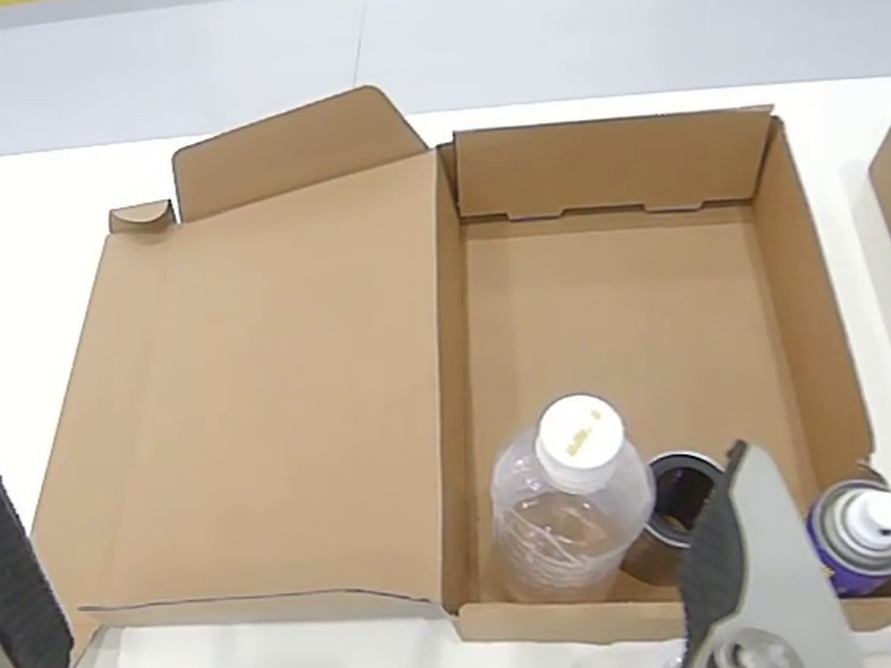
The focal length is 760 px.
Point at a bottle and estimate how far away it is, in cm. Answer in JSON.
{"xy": [575, 491], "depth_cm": 28.1}
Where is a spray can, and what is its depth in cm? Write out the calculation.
Pixel: (863, 526)
Edges: (841, 481), (887, 582)
Span in the image = √((887 - 841)² + (582 - 481)²) = 111 px
True span ≈ 4.7 cm
Depth = focal length × true span / span in the image = 760 × 4.7 / 111 = 32.2 cm
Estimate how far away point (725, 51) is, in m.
1.718
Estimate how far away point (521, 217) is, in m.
0.543
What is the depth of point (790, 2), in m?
1.755
